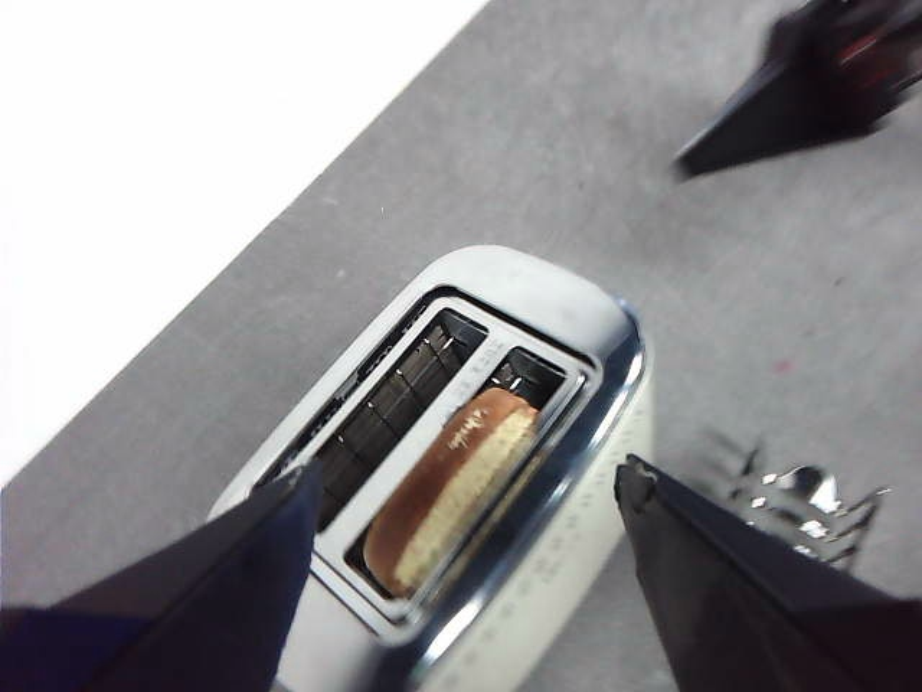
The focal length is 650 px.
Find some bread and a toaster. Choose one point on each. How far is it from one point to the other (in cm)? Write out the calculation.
Bread: pixel (431, 505), depth ≈ 31.4 cm
Toaster: pixel (612, 323), depth ≈ 35.0 cm
Offset across the image ≈ 13.0 cm
Depth offset = 35.0 - 31.4 = 3.6 cm
Total distance = √(offset across the image² + depth offset²) = √(13.0² + 3.6²) = 13.5 cm
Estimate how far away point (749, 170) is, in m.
0.61
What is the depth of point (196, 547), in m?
0.09
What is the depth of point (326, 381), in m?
0.38
